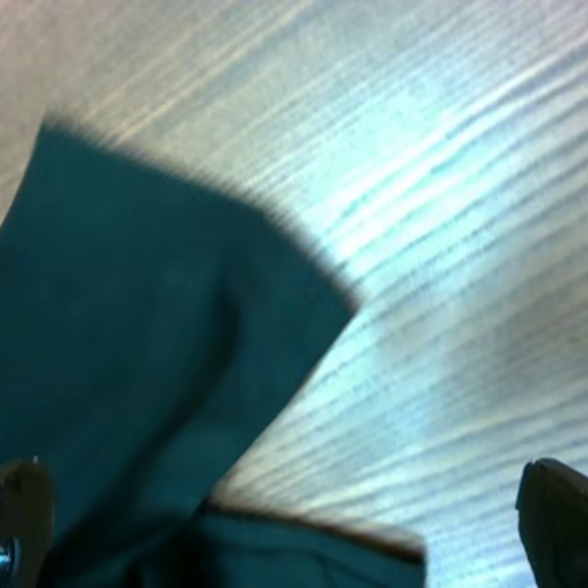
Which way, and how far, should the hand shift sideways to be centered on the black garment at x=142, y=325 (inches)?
left by 3.2
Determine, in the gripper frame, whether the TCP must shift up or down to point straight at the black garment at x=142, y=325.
down
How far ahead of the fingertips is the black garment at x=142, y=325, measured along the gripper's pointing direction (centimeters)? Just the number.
18.9
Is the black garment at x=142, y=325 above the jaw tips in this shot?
yes
